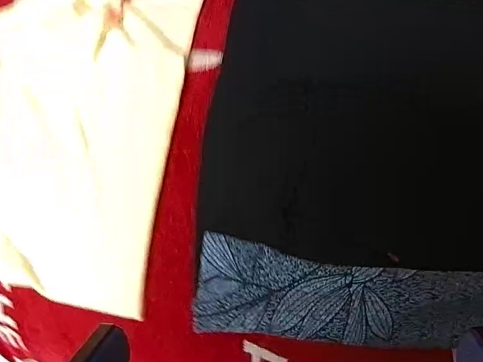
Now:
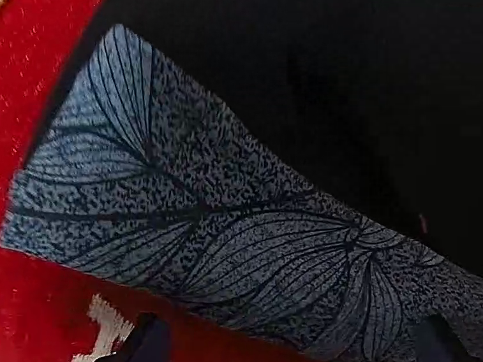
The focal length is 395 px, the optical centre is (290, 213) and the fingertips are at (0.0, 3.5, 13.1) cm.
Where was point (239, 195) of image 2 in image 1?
[286, 280]
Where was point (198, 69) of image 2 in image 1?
[244, 234]
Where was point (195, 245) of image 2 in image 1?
[271, 308]
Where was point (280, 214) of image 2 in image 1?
[307, 282]
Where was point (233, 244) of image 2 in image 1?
[288, 302]
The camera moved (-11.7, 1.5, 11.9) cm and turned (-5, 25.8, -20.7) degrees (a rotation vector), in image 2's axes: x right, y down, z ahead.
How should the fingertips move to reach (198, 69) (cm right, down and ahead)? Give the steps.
Match in image 1: (244, 234)
Lens distortion: significant, but it mostly cancels in the depth
Corrected for the turn = (244, 234) rotated by (5, -25.8, 20.7) degrees = (44, 143)
Parallax in x = 44 − 198 = -154 px
Pixels from centre = 44 − 290 = -246 px
Depth = (focal length × move right − pixels from centre × move ahead) ÷ parallax = (395 × (-11.7) − (-246) × 11.9) ÷ (-154) = (-4621.5 − (-2927.4)) ÷ (-154) = -1694.1 ÷ (-154) = 11.0 cm
Right of the camera ≈ -2.7 cm
Down from the camera ≈ -4.3 cm
Offset = (right, down, depth) − fingertips = (-2.7, -4.3, 11.0) − (0.0, 3.5, 13.1) = (-2.7, -7.8, -2.1) cm
Would closing now pinch that exact spot? no
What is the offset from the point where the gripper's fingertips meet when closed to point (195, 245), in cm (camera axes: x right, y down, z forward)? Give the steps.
Match in image 1: (271, 308)
Lens distortion: small
Corrected for the turn = (271, 308) rotated by (5, -25.8, 20.7) degrees = (48, 234)
Parallax in x = 48 − 195 = -147 px
Pixels from centre = 48 − 290 = -242 px
Depth = (focal length × move right − pixels from centre × move ahead) ÷ parallax = (395 × (-11.7) − (-242) × 11.9) ÷ (-147) = (-4621.5 − (-2879.8)) ÷ (-147) = -1741.7 ÷ (-147) = 11.8 cm
Right of the camera = (x − centre x) × depth ÷ focal length = (195 − 290) × 11.8 ÷ 395 = -2.8 cm
Down from the camera = (y − centre y) × depth ÷ focal length = (245 − 213) × 11.8 ÷ 395 = 1.0 cm
Offset = (right, down, depth) − fingertips = (-2.8, 1.0, 11.8) − (0.0, 3.5, 13.1) = (-2.8, -2.5, -1.3) cm
Would closing now pinch that exact spot? no
